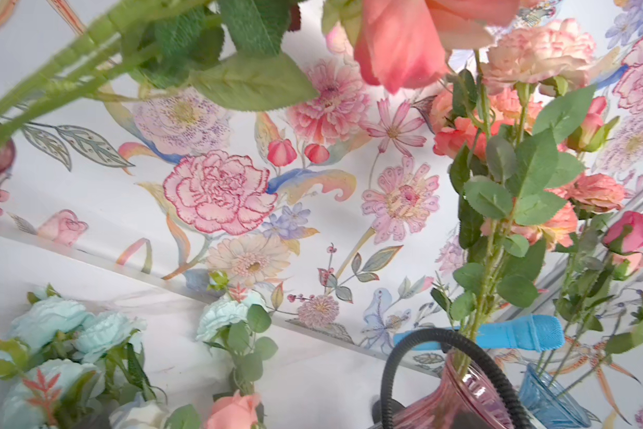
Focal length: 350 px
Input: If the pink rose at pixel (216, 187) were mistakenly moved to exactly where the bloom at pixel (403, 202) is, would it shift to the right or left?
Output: right
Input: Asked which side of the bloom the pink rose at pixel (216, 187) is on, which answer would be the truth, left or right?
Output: left
